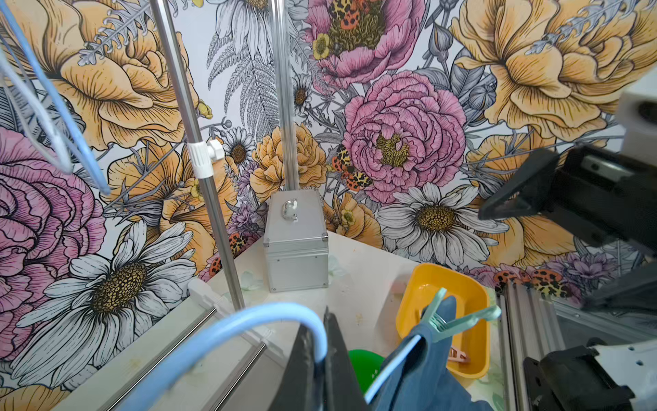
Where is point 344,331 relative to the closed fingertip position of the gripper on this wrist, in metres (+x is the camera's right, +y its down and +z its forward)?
(0.052, 0.237, 0.437)

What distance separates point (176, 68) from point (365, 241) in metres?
0.740

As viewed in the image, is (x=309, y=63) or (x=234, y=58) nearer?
(x=234, y=58)

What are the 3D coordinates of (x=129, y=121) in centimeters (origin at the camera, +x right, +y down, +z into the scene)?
(-37.1, -14.0, 44.5)

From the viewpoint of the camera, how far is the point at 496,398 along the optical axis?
0.421 meters

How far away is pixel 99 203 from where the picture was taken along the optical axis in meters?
0.431

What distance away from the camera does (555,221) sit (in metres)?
0.225

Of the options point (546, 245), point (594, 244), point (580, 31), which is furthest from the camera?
point (546, 245)

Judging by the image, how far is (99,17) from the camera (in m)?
0.381

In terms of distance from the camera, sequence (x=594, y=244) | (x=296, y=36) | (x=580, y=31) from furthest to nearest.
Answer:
(x=296, y=36)
(x=580, y=31)
(x=594, y=244)

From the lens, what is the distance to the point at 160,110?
485mm

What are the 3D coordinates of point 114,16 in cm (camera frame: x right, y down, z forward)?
(-35.7, -29.6, 39.7)

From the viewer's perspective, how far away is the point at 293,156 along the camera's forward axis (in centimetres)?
86.5

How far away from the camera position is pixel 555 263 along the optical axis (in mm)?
567

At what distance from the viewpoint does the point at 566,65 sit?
430 mm

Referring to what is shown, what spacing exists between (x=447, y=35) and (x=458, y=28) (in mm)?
22

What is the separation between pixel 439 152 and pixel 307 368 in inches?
25.27

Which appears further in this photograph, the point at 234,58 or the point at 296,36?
the point at 296,36

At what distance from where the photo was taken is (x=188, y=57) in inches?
20.13

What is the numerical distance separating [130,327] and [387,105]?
810mm

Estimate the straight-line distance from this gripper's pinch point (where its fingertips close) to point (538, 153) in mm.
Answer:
248

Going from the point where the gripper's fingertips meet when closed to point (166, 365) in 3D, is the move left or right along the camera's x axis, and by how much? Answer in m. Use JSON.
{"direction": "left", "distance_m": 0.040}

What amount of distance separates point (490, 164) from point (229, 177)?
687mm

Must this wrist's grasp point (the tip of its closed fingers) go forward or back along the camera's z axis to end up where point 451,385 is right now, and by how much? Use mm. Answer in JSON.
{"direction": "forward", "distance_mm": 259}

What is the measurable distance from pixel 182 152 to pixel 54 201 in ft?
0.739

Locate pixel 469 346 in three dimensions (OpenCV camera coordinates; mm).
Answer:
(311, 289, 483)

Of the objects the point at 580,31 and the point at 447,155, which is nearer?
the point at 580,31
